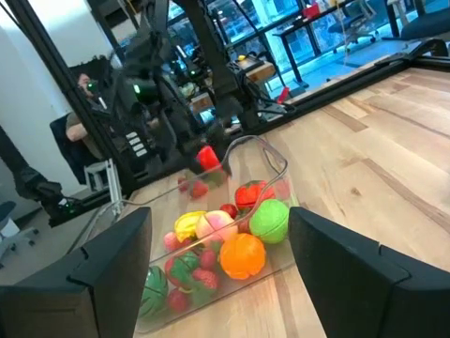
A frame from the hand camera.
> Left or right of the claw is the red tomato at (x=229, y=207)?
Right
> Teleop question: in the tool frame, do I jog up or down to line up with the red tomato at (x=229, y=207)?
Down
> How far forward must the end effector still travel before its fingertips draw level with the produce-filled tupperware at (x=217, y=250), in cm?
Approx. 16.2 cm
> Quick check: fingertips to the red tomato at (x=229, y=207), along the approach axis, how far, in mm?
Approx. 245 mm
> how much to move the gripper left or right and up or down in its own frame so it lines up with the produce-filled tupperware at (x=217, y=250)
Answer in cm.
0.8 cm to the right / 12.9 cm down
